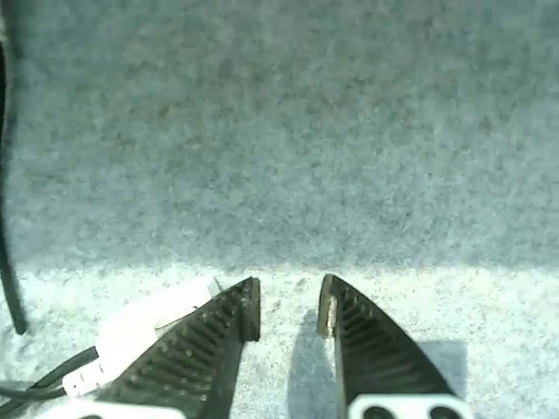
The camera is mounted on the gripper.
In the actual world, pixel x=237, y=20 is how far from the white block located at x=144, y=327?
141 mm
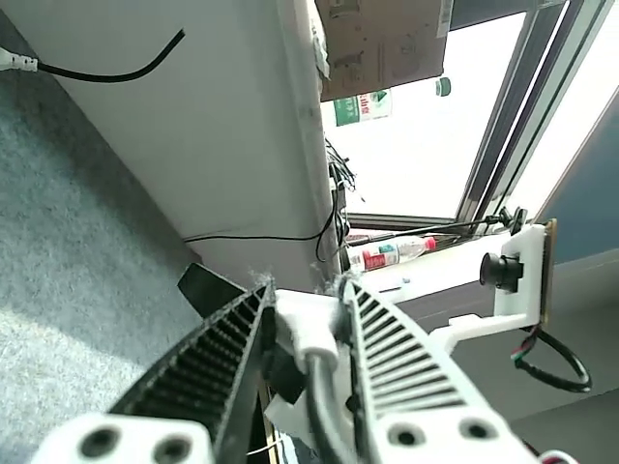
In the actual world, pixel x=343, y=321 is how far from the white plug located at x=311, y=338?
12 mm
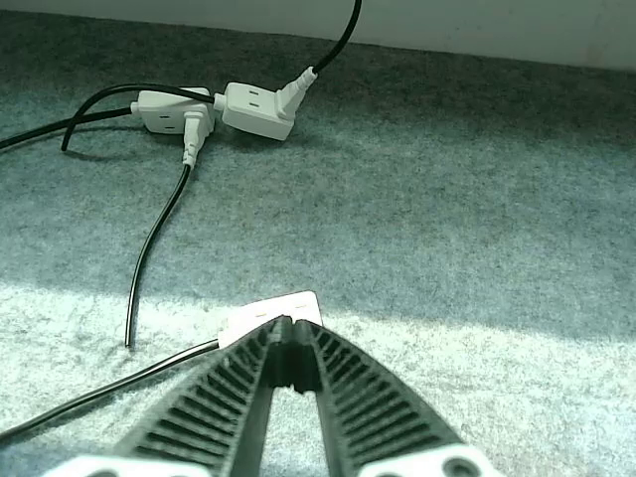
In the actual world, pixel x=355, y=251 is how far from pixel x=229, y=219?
87 mm
